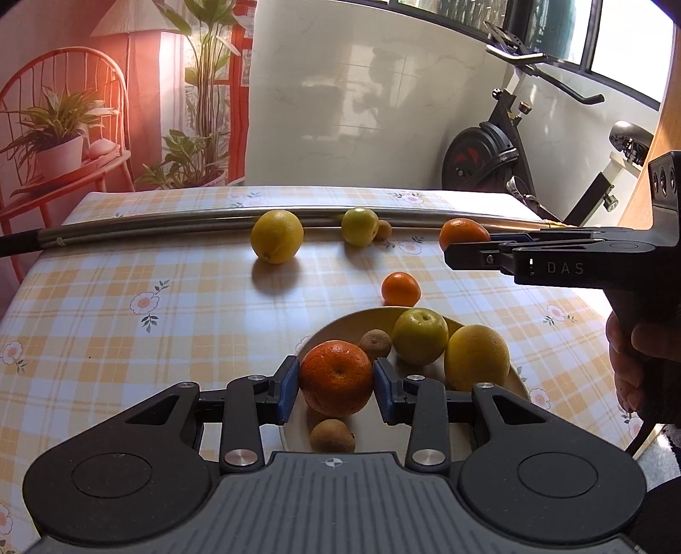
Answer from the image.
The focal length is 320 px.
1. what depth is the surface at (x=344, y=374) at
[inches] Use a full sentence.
The depth of the surface at (x=344, y=374) is 5.4 in.
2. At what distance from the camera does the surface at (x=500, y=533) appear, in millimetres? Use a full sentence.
Seen from the camera, the surface at (x=500, y=533) lies at a depth of 36 mm.
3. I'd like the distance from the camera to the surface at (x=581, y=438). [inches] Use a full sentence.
Looking through the camera, the surface at (x=581, y=438) is about 2.1 in away.
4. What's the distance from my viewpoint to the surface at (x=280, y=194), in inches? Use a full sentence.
Looking through the camera, the surface at (x=280, y=194) is about 19.0 in away.
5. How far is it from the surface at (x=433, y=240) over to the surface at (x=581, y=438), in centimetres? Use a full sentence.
The actual distance between the surface at (x=433, y=240) and the surface at (x=581, y=438) is close to 40.2 cm.
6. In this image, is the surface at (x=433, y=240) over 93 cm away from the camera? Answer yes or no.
No.
